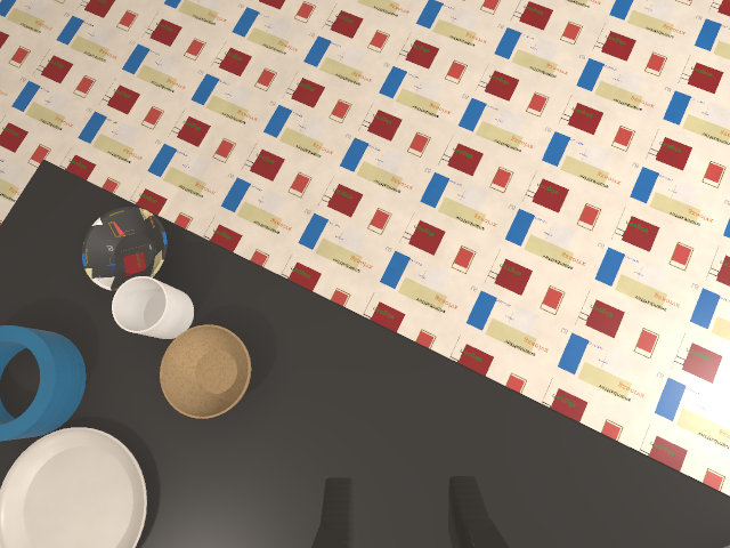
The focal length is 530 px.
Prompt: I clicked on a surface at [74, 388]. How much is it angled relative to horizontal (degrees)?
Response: 90

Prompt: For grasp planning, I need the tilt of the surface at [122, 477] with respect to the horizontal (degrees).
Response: 1

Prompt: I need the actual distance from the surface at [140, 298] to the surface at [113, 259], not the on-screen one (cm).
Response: 6.4

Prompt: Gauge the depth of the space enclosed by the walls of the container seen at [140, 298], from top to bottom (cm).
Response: 5.7

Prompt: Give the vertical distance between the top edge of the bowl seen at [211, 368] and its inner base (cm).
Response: 3.0

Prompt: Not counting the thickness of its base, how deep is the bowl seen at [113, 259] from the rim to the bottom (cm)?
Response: 2.0

